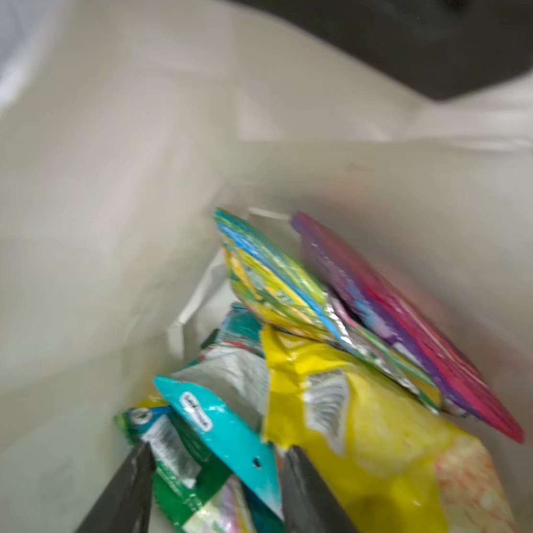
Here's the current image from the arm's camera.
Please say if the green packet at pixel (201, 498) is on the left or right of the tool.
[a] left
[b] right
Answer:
[a] left
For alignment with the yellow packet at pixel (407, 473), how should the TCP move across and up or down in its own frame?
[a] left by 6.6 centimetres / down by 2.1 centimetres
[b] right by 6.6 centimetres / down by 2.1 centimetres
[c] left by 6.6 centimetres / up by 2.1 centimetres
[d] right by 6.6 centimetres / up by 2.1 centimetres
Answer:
[b] right by 6.6 centimetres / down by 2.1 centimetres
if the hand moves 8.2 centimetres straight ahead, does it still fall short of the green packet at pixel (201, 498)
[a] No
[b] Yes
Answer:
[a] No
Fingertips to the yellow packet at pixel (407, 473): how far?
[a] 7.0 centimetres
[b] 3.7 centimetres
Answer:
[a] 7.0 centimetres
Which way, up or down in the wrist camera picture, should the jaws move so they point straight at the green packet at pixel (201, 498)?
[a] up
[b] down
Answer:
[b] down
